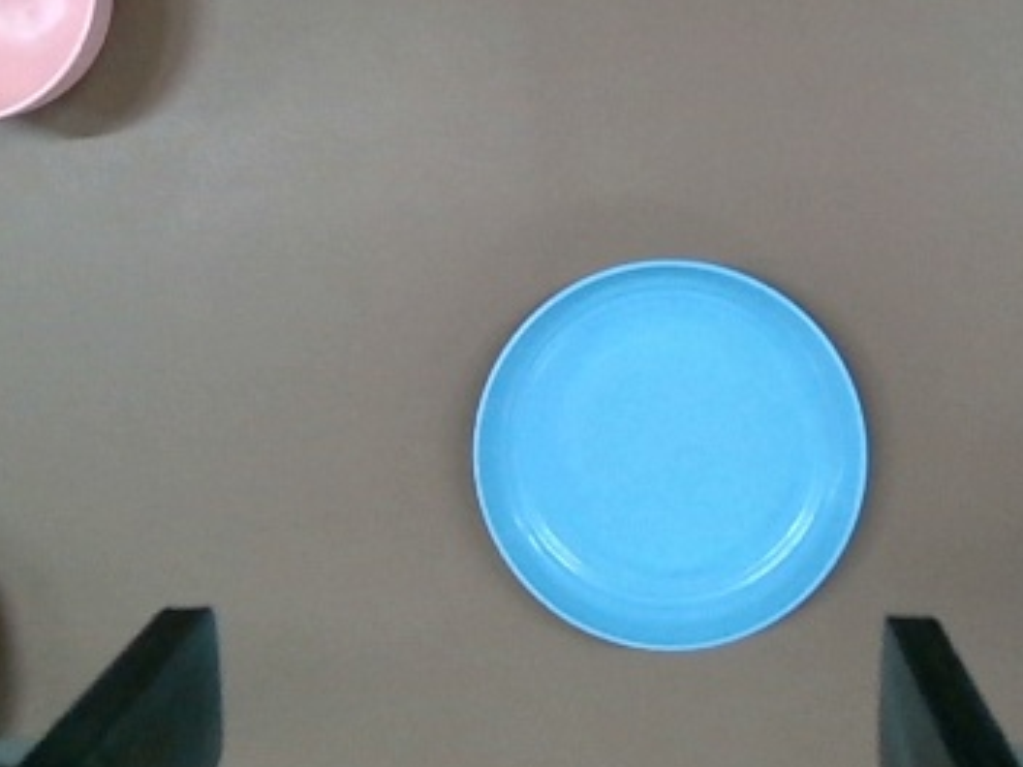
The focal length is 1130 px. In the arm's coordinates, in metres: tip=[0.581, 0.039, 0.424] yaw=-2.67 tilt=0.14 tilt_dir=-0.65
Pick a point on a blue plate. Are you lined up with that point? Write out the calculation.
Blue plate: at (675, 457)
Spot straight below the gripper: (659, 358)
Gap right in the image ≈ 0.008 m
Gap up in the image ≈ -0.051 m
Image right, in the arm's axes = (cos(yaw), sin(yaw)) = (cos(-2.67), sin(-2.67)) = (-0.891, -0.454)
Image up, in the arm's axes = (-sin(yaw), cos(yaw)) = (0.454, -0.891)
Move = gap right × image right + gap up × image up = 0.008 × (-0.891, -0.454) + (-0.051) × (0.454, -0.891) = (-0.030, 0.042) m
New position = tip + move = (0.581, 0.039) + (-0.030, 0.042) = (0.551, 0.081) m
Distance to move = √((-0.030)² + 0.042²) = 0.052 m
Lined up (within 0.02 m)? 0.052 ≥ 0.02, so no
